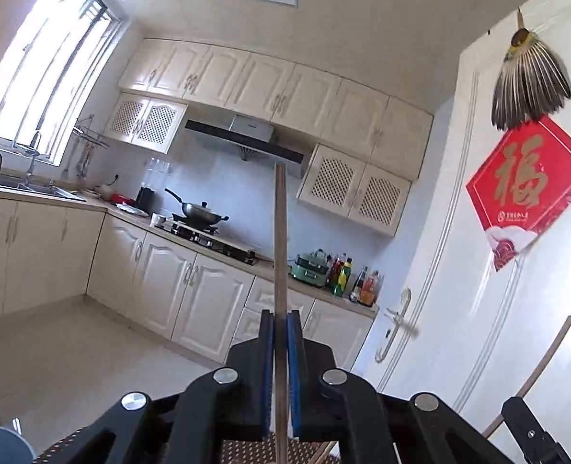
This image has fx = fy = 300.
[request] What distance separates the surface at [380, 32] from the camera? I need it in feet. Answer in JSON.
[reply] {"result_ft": 4.5}
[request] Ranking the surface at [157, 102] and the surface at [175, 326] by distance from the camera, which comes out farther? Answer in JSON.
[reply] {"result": "surface at [157, 102]"}
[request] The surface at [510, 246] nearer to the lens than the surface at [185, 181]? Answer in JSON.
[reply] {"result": true}
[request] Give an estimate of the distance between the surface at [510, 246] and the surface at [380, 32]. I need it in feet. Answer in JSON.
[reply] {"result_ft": 4.8}
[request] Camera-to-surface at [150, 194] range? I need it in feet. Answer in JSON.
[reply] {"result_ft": 7.5}
